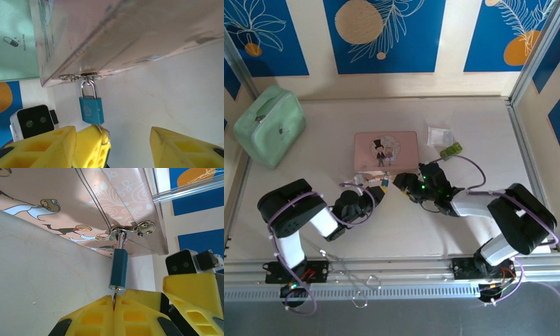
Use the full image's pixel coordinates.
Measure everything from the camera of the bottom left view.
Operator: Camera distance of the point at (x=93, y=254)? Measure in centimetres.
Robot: around 17.4 cm
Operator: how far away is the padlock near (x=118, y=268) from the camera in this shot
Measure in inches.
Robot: around 3.6 in
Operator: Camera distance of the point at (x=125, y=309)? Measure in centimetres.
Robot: around 7.1 cm
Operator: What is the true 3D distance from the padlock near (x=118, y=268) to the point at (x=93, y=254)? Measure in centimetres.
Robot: around 8.8 cm
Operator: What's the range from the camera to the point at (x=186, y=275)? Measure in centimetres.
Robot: around 10.6 cm
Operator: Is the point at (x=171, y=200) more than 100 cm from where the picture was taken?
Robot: no
